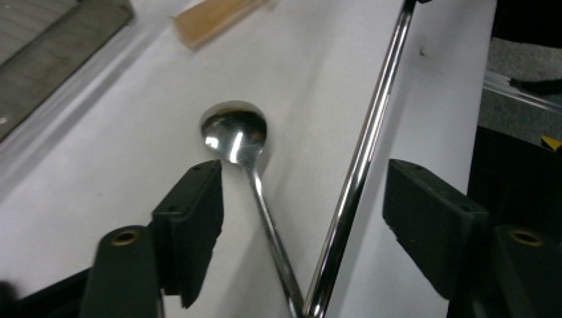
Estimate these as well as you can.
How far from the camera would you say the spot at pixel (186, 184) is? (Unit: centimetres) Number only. 7.8
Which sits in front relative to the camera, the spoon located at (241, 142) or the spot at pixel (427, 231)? spot at pixel (427, 231)
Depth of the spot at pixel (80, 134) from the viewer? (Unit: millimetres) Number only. 163
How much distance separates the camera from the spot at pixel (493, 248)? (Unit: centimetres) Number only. 6.3
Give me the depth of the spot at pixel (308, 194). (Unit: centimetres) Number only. 15.5
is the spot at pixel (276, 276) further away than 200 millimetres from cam No
